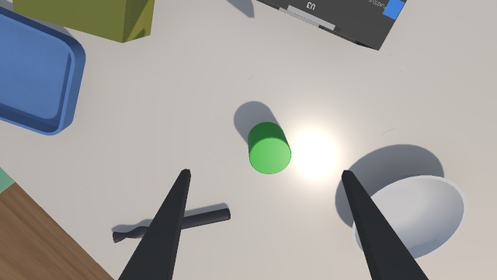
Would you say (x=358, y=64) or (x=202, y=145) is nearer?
(x=358, y=64)

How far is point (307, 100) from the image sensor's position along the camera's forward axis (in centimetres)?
22.6

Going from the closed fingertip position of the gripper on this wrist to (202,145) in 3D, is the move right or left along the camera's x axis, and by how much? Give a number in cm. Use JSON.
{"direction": "left", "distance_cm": 5.0}

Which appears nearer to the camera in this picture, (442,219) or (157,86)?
(157,86)

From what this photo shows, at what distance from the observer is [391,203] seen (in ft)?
0.893

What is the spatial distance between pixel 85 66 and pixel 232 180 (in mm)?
152

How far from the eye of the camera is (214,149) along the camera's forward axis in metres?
0.242

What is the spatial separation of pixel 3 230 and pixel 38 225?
0.224 feet

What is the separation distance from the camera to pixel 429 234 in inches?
10.84

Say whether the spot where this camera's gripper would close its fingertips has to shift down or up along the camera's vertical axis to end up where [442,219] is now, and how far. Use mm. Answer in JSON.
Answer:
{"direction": "down", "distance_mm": 62}

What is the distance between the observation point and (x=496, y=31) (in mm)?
209

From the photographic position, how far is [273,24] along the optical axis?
0.200 m

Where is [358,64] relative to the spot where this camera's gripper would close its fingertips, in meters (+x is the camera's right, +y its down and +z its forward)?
(0.079, -0.076, 0.085)

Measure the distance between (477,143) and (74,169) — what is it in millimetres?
371

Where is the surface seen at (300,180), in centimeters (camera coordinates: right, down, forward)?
(5.0, 3.9, 26.1)

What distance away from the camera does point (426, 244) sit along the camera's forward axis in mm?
275

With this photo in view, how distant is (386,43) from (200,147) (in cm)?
17.3

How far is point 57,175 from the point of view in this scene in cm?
24.6

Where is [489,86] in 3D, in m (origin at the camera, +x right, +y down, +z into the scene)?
(0.203, -0.045, 0.228)

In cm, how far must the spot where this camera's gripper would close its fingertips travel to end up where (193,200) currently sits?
15.5

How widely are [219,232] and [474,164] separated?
0.260 m

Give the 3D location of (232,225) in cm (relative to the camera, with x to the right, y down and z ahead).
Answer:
(-1.7, 8.9, 28.1)

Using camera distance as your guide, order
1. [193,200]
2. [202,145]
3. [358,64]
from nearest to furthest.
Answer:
[358,64] < [202,145] < [193,200]

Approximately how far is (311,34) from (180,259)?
0.261 m

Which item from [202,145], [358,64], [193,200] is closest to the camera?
[358,64]

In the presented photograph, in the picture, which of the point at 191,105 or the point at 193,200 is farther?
the point at 193,200

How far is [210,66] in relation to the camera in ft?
0.691
